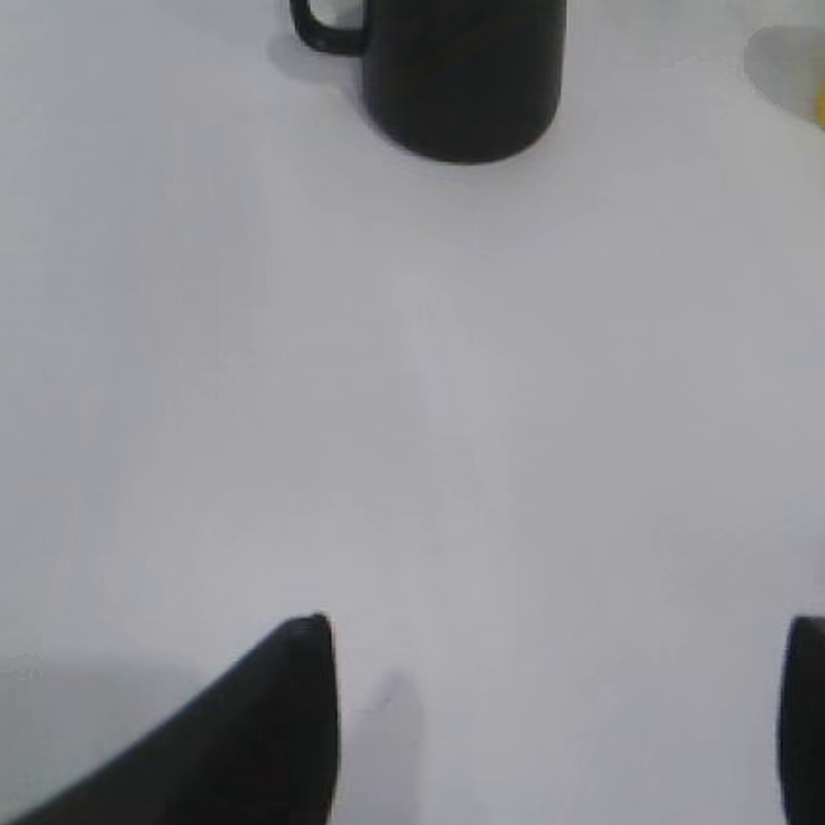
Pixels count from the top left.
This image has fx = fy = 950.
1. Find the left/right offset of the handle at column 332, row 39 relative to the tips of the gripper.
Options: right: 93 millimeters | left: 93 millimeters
left: 93 millimeters
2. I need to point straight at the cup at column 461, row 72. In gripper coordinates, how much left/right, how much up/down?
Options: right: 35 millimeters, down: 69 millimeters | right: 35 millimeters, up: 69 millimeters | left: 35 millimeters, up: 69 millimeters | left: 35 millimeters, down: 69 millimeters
left: 35 millimeters, up: 69 millimeters
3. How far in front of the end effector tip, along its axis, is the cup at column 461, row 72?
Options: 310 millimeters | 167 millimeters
310 millimeters
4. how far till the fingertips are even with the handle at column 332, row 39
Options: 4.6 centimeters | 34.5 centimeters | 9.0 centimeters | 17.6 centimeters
34.5 centimeters
